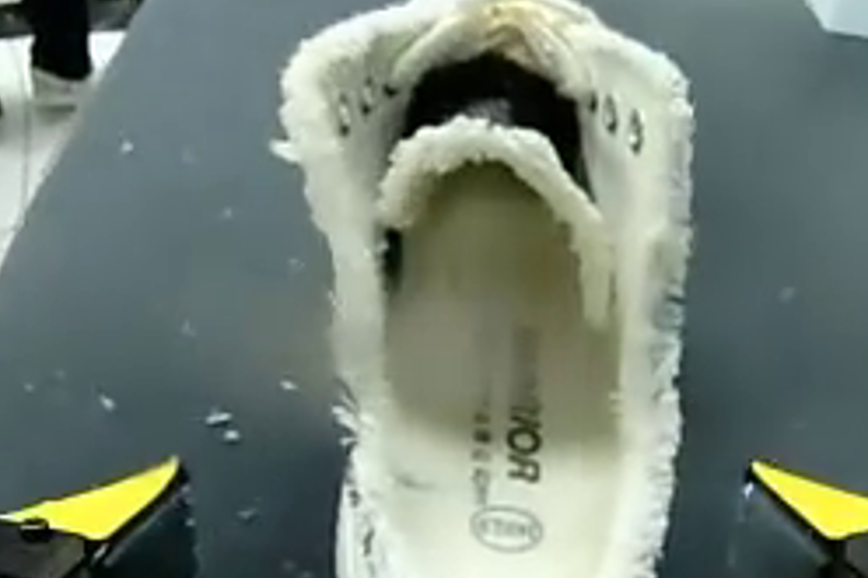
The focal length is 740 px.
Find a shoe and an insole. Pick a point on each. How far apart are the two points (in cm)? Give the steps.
Shoe: pixel (488, 236), depth ≈ 21.8 cm
Insole: pixel (488, 422), depth ≈ 18.5 cm
Offset in the image plane ≈ 4.7 cm
Depth offset = 21.8 - 18.5 = 3.3 cm
Total distance = √(offset in the image plane² + depth offset²) = √(4.7² + 3.3²) = 5.7 cm
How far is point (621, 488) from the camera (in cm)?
15.1
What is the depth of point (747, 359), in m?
0.233
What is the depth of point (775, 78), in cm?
35.3
